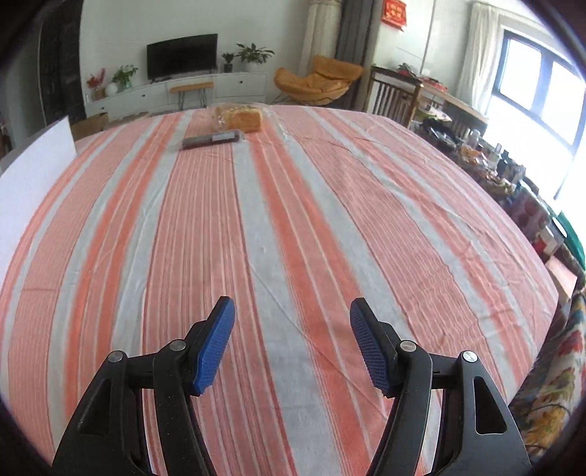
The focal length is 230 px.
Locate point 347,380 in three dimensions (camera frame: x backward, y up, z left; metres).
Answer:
(-0.120, -0.087, -0.036)

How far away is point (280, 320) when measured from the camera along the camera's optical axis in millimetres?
146

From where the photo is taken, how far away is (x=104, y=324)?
0.118 m

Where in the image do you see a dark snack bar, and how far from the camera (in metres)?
(212, 139), 0.307 metres

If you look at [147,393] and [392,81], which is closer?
[147,393]

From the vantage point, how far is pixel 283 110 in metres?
0.489

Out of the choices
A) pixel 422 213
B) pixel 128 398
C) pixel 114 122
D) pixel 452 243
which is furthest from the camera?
pixel 114 122

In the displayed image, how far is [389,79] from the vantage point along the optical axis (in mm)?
1668

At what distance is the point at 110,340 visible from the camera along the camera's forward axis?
0.112 meters

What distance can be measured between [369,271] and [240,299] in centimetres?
10.7

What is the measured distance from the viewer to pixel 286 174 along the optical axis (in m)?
0.273

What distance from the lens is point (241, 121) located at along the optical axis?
1.089ft

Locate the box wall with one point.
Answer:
[33, 172]

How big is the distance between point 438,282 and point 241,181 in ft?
0.778

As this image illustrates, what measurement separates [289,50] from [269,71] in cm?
38.6

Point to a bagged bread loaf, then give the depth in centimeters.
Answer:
[240, 117], 32.7 centimeters

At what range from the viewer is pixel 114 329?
118mm

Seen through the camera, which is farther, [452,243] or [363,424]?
[452,243]

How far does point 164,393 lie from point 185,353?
21 mm

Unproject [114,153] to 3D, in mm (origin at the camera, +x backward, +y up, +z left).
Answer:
(-296, 163, 320)
